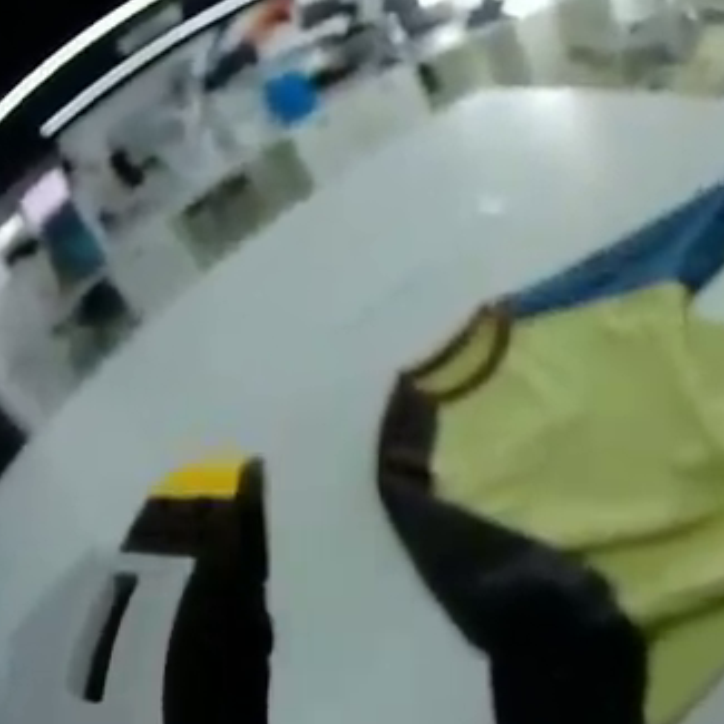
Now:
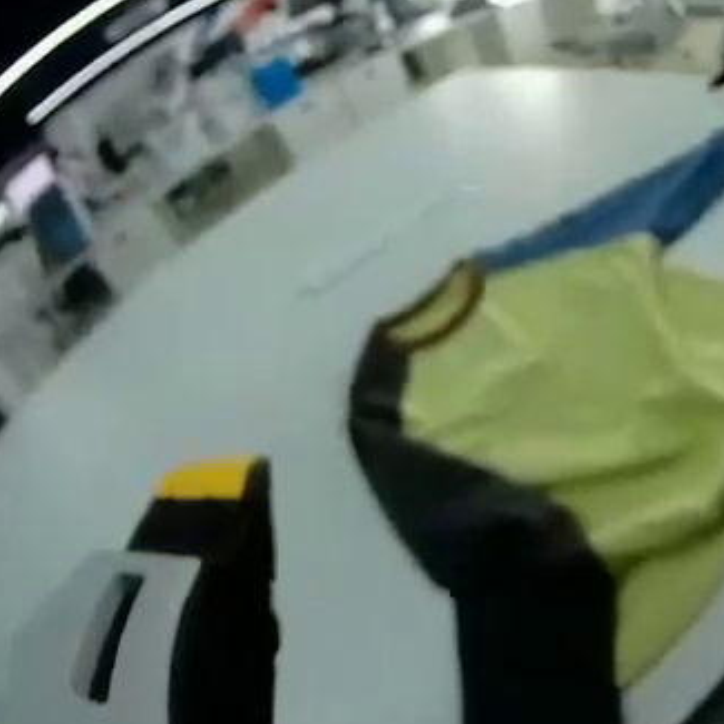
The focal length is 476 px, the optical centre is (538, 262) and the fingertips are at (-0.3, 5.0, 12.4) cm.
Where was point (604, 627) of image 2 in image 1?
[633, 687]
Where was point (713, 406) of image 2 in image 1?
out of view
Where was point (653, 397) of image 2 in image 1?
[685, 460]
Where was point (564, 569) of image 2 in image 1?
[595, 632]
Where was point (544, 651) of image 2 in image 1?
[576, 708]
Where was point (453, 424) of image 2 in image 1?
[484, 485]
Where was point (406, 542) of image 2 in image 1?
[442, 605]
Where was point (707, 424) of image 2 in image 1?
out of view
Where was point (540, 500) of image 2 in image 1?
[571, 565]
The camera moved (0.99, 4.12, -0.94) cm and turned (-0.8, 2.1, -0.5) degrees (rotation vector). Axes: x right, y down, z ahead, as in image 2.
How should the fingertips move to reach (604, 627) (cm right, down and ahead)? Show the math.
In image 1: (633, 687)
Lens distortion: too large to triangulate
Depth by eye ≈ 20.3 cm
Right of the camera ≈ 3.6 cm
Down from the camera ≈ 20.1 cm
From the fingertips = (right, down, depth) - fingertips = (3.6, 20.1, 20.3) - (-0.3, 5.0, 12.4) = (3.9, 15.1, 7.9) cm
Between the fingers? no
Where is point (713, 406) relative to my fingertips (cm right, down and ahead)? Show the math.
In image 1: out of view, so can't triangulate
Depth by eye ≈ 27.7 cm
Right of the camera ≈ 11.1 cm
Down from the camera ≈ 9.1 cm
From the fingertips = (right, down, depth) - fingertips = (11.1, 9.1, 27.7) - (-0.3, 5.0, 12.4) = (11.4, 4.1, 15.3) cm
Between the fingers? no
